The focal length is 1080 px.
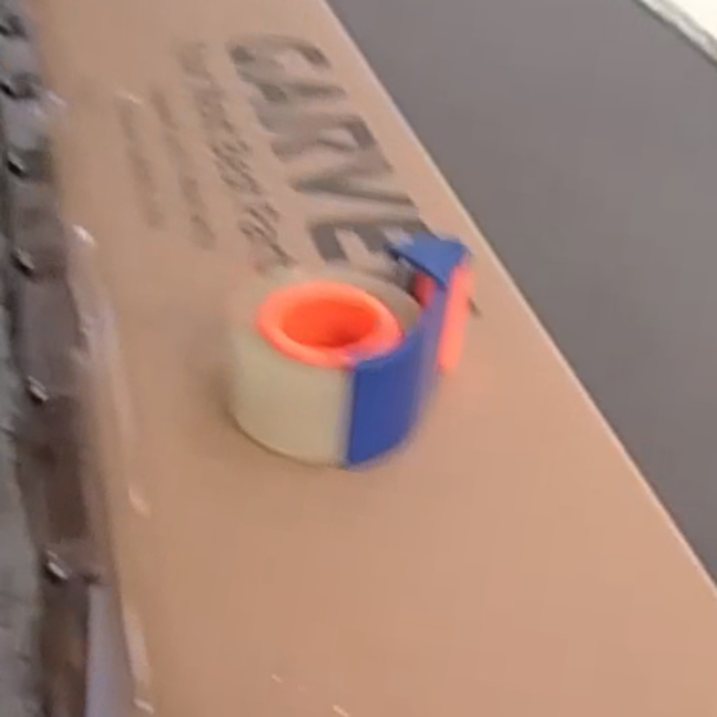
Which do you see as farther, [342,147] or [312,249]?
[342,147]

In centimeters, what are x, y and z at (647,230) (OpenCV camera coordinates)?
(29.1, -12.7, 109.2)

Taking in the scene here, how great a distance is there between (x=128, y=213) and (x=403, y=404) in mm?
282

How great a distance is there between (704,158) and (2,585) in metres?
0.790

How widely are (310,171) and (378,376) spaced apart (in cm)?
32.7

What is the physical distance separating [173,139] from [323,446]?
384 millimetres

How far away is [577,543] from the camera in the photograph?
55.6cm

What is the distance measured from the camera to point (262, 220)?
2.539 ft

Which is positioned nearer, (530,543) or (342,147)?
(530,543)

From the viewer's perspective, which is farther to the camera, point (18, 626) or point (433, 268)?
point (18, 626)

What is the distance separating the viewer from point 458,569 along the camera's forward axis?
56.0 centimetres

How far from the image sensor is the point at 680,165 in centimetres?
111.5

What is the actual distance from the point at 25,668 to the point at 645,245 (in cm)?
71.0

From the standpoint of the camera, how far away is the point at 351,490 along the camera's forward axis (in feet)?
1.875

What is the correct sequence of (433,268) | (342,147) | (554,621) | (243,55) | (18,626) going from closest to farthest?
(554,621) → (433,268) → (18,626) → (342,147) → (243,55)

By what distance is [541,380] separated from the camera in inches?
25.23

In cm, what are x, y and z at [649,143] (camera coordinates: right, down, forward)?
(30.3, -22.2, 113.7)

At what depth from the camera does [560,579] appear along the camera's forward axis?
55.0 centimetres

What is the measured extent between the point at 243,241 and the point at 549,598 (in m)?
0.336

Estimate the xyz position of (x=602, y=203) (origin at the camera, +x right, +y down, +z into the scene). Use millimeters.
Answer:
(251, -157, 1120)

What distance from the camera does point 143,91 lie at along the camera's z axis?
0.923m

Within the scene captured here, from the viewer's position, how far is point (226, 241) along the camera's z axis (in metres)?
0.747

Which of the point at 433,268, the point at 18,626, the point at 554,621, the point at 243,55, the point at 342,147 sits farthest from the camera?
the point at 243,55
